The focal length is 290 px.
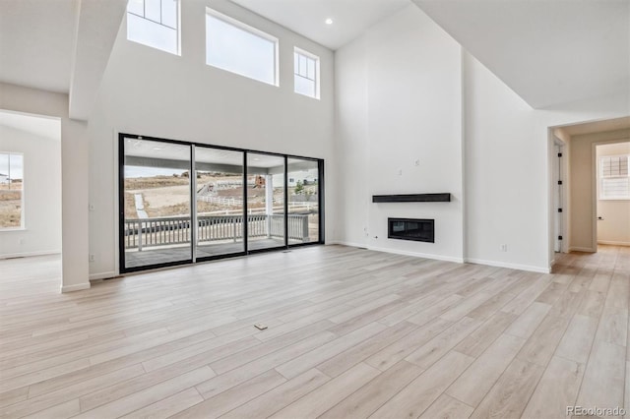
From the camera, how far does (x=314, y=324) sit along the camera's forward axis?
273 cm

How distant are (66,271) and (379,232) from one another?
5637 millimetres

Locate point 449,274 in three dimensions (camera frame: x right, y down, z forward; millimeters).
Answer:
(2101, 1023, 4516)

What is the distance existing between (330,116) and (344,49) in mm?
1773

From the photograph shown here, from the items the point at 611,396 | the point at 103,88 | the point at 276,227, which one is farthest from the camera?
the point at 276,227

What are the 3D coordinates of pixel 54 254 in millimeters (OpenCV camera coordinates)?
(-6201, 1067, 6879)

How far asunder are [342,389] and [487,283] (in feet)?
10.4

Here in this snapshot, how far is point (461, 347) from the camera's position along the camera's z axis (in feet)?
7.46

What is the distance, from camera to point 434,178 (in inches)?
227

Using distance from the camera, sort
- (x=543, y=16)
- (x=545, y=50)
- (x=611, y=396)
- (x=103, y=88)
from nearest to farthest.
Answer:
(x=611, y=396) < (x=543, y=16) < (x=545, y=50) < (x=103, y=88)

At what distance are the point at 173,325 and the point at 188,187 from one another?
322 cm

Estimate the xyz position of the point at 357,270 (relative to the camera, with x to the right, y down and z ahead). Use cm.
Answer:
(71, 102, 480)

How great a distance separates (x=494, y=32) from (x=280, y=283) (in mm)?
3664

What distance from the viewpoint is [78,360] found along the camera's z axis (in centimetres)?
213

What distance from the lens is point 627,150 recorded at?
7.23 metres

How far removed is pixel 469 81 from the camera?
5352 mm

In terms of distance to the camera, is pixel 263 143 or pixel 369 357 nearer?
pixel 369 357

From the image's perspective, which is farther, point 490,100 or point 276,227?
point 276,227

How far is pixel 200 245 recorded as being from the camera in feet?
22.7

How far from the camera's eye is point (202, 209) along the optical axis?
18.7 feet

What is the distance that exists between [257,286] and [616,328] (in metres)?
3.76

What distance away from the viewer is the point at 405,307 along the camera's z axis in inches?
123
